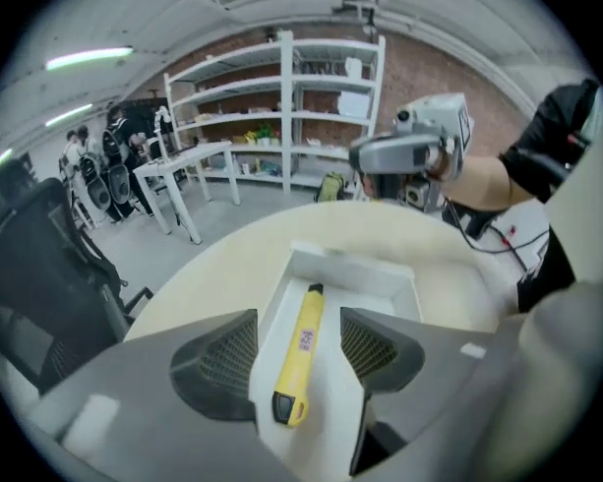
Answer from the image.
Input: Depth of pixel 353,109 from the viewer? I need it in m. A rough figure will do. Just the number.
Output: 1.64
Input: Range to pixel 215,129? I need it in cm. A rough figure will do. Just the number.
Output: 221
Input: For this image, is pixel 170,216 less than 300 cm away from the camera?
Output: yes
